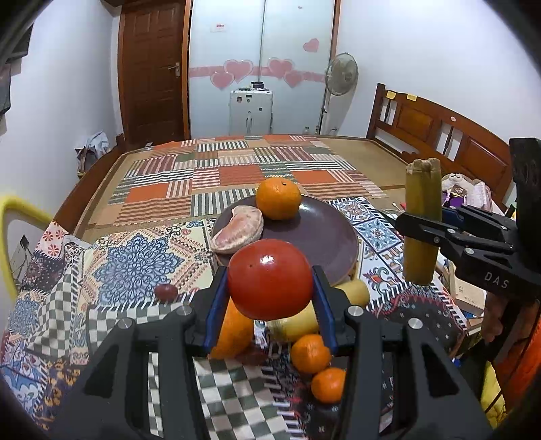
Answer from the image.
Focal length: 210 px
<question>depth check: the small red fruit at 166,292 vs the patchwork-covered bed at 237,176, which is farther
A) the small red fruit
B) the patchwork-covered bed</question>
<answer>B</answer>
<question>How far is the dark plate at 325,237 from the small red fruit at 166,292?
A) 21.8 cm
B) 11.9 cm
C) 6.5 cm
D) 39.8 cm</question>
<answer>A</answer>
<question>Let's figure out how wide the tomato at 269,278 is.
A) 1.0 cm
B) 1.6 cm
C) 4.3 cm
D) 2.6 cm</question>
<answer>C</answer>
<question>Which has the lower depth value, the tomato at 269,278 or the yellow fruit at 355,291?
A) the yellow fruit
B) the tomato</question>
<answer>B</answer>
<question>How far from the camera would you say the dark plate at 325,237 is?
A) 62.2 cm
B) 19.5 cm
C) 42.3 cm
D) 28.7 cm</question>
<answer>D</answer>
